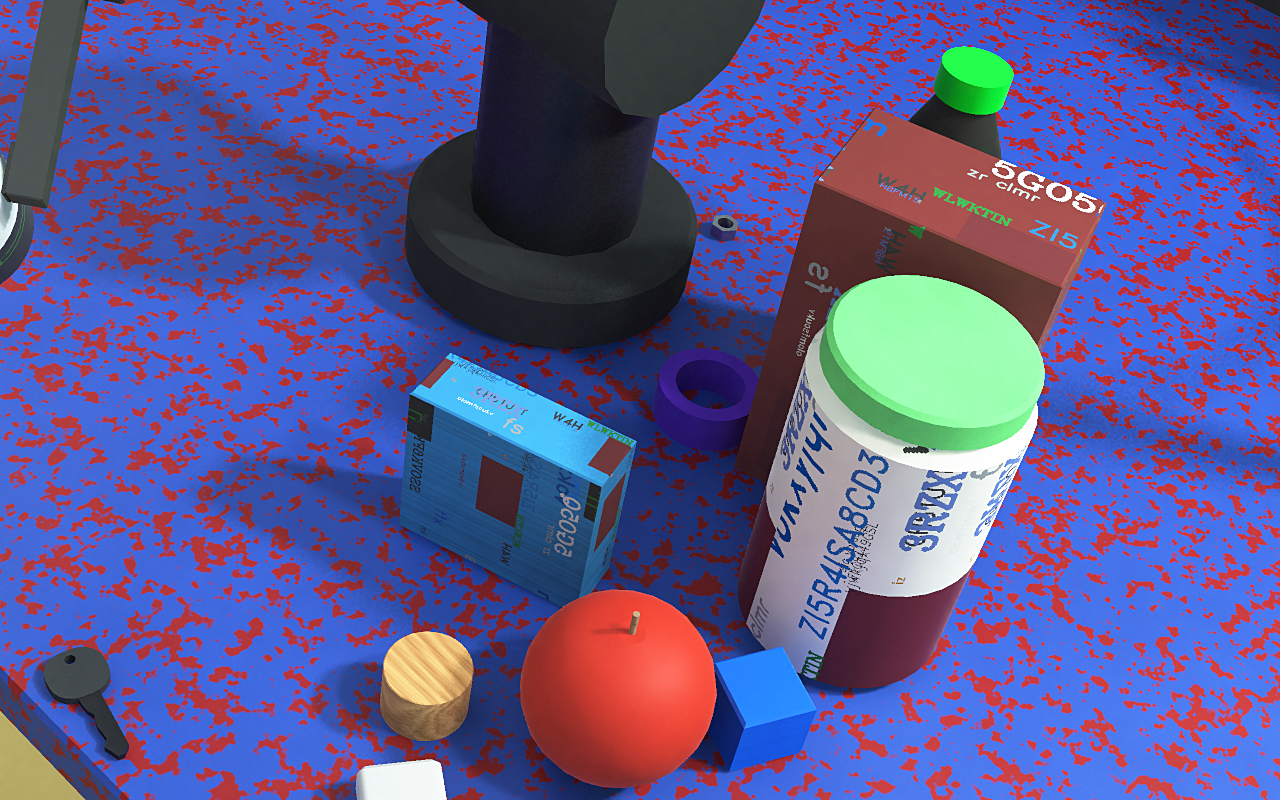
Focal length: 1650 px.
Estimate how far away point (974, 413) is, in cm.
55.6
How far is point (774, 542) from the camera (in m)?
0.627
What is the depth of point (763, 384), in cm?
69.5
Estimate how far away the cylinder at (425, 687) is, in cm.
59.0
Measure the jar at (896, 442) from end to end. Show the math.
True size ≈ 16.3 cm
Opposite edges: (794, 668), (967, 288)
Size in the image = √((967 - 794)² + (668 - 288)²) = 418 px
